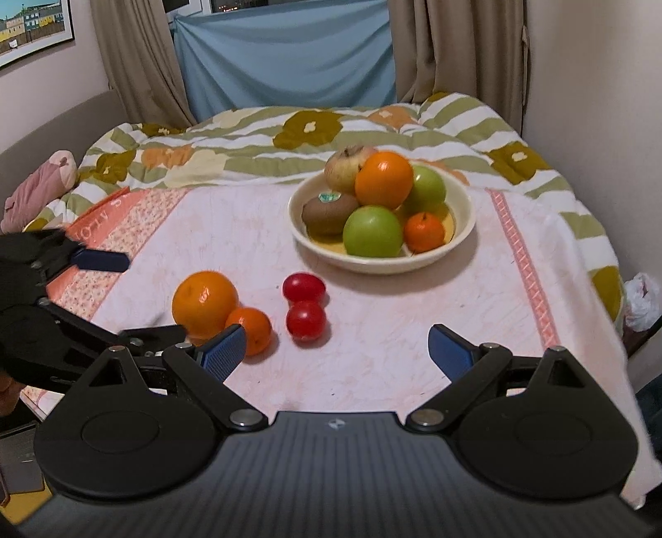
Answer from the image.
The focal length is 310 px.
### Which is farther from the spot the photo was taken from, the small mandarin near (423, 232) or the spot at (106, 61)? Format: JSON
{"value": "spot at (106, 61)"}

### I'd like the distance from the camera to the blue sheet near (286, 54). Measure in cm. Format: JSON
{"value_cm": 130.1}

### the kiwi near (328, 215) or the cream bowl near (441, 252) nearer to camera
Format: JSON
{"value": "cream bowl"}

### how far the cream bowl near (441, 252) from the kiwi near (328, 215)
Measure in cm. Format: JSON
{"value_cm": 11.3}

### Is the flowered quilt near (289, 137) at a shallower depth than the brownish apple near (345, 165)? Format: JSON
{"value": false}

